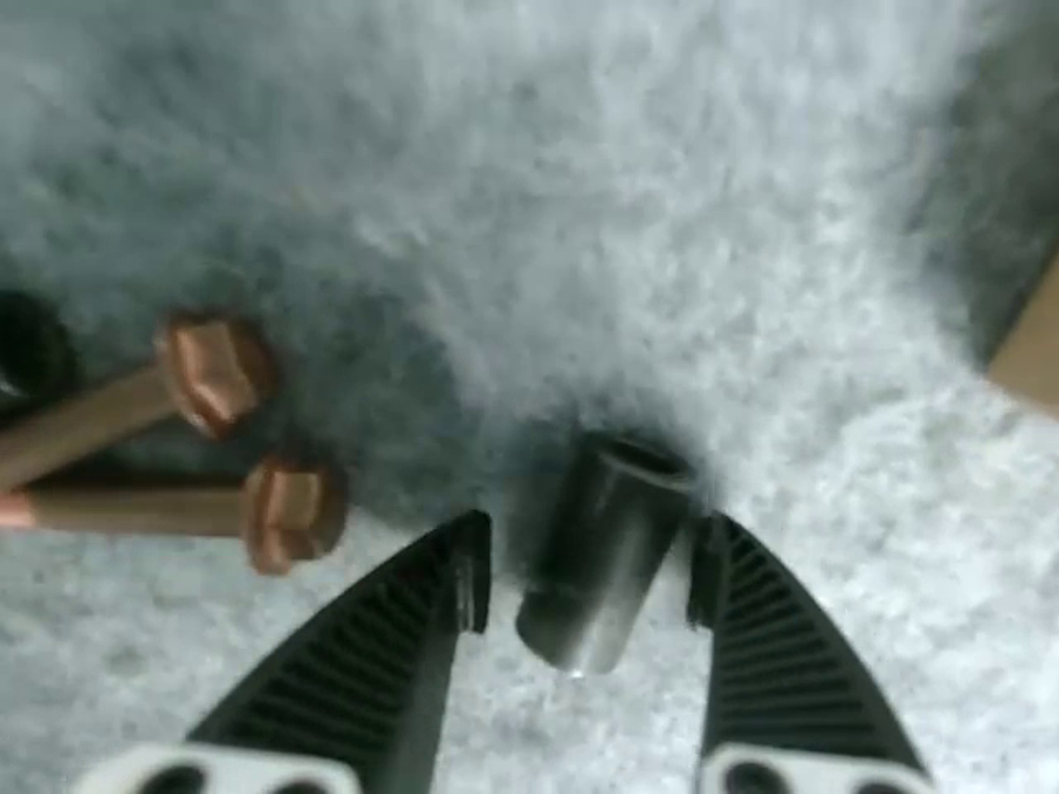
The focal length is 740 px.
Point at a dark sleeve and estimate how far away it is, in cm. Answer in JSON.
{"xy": [604, 498], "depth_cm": 10.7}
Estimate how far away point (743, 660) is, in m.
0.092
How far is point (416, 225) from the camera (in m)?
0.109
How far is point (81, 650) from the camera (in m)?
0.128
